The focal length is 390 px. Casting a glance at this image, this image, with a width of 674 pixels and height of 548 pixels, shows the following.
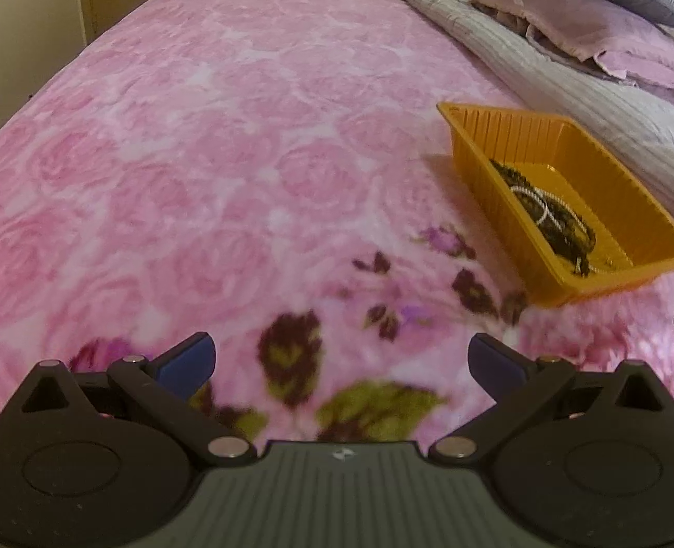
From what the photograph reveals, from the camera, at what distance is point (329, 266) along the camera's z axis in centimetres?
28.2

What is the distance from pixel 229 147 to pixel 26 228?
0.221m

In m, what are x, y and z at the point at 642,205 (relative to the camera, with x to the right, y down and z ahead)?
(0.320, -0.064, 0.309)

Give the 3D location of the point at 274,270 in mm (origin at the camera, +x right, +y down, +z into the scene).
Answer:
(-44, -2, 271)

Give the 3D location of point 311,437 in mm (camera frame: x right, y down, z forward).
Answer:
(-14, 88, 194)

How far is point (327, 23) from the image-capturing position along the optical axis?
0.735 metres

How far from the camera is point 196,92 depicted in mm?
460

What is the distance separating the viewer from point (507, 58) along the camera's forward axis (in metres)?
0.563

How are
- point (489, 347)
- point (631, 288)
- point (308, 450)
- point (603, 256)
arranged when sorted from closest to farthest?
point (308, 450) → point (489, 347) → point (631, 288) → point (603, 256)

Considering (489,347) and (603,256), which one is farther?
(603,256)

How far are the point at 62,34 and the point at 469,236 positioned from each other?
2326mm

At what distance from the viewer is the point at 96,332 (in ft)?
0.701

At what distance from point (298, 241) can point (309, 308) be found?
6.3cm

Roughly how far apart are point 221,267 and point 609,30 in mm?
661

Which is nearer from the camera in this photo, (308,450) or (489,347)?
(308,450)

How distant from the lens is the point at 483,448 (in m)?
0.061

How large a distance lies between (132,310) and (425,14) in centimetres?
102.9

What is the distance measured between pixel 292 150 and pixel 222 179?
87 millimetres

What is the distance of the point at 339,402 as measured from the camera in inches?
8.27

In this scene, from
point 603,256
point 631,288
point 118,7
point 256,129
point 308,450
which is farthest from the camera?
point 118,7

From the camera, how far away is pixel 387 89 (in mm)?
529

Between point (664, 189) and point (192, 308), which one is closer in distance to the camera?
point (192, 308)

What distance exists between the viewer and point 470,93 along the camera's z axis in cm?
56.6
